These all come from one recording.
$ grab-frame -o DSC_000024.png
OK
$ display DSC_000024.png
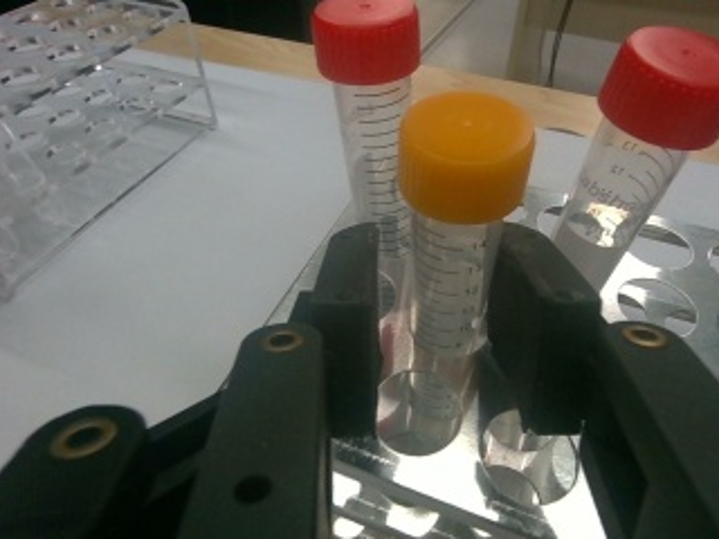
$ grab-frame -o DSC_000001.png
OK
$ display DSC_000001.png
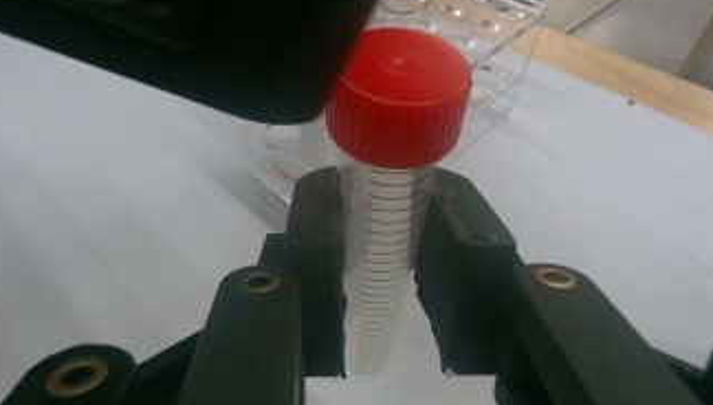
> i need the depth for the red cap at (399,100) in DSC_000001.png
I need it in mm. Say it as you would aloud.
Fifty-seven millimetres
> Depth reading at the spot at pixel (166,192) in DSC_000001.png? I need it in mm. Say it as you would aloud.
Two hundred fifty-six millimetres
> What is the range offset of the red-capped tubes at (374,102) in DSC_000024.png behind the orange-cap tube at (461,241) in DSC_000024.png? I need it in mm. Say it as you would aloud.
Twenty-eight millimetres
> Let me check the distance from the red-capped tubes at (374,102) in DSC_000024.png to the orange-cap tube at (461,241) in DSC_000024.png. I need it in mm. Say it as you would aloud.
Forty-two millimetres
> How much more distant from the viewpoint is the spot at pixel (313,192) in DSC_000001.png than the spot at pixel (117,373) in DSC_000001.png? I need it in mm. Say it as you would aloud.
Twenty-nine millimetres
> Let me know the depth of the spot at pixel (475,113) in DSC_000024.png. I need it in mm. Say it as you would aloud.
Seventy-three millimetres
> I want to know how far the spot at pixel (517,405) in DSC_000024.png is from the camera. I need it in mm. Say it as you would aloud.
Eighty-two millimetres
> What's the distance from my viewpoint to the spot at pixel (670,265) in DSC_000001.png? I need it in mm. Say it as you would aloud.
Two hundred forty-one millimetres
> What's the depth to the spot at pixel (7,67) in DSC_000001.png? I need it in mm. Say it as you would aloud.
Three hundred twenty-six millimetres
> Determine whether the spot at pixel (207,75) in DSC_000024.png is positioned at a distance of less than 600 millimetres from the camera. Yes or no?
Yes
